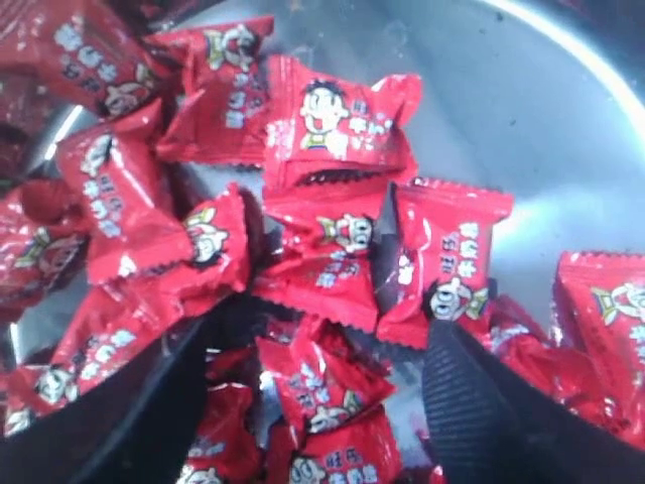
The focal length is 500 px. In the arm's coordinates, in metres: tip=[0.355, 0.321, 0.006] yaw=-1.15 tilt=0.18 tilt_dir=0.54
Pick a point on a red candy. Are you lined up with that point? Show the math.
Red candy: at (446, 219)
Spot straight below the gripper: (319, 351)
Gap right in the image ≈ 0.030 m
Gap up in the image ≈ 0.031 m
Image right, in the arm's axes = (cos(yaw), sin(yaw)) = (cos(-1.15), sin(-1.15)) = (0.408, -0.913)
Image up, in the arm's axes = (-sin(yaw), cos(yaw)) = (0.913, 0.408)
Move = gap right * image right + gap up * image up = 0.030 * (0.408, -0.913) + 0.031 * (0.913, 0.408) = (0.041, -0.015) m
Target = tip + move = (0.355, 0.321) + (0.041, -0.015) = (0.396, 0.306) m
Distance to move = sqrt(0.041^2 + (-0.015)^2) = 0.044 m
Lined up (within 0.02 m)? 0.044 >= 0.02, so no
